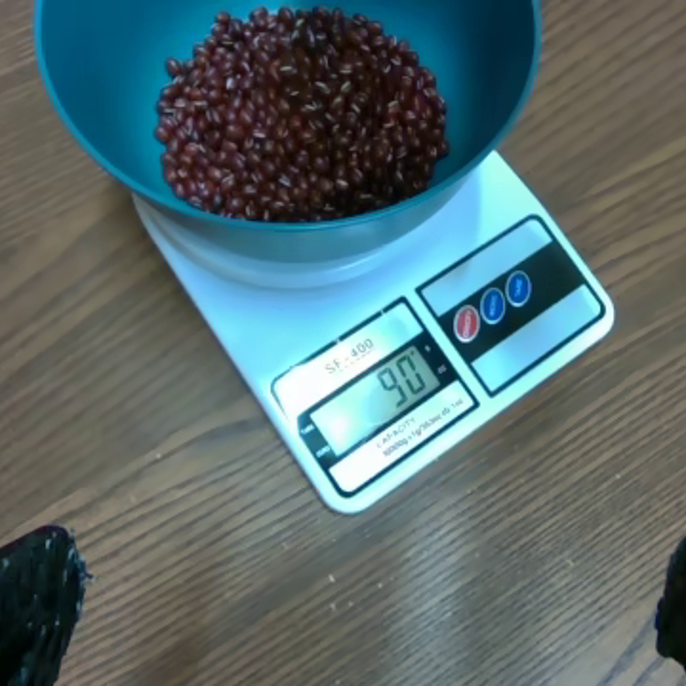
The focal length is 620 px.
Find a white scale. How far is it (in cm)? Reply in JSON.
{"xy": [269, 313], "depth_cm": 25.6}
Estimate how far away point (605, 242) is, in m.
0.300
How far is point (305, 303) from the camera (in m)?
0.257
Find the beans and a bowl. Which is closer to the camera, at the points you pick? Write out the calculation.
Beans: pixel (305, 105), depth ≈ 25.3 cm
Bowl: pixel (98, 96), depth ≈ 21.8 cm
Depths: 21.8 < 25.3
Closer: bowl
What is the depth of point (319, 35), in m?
0.270
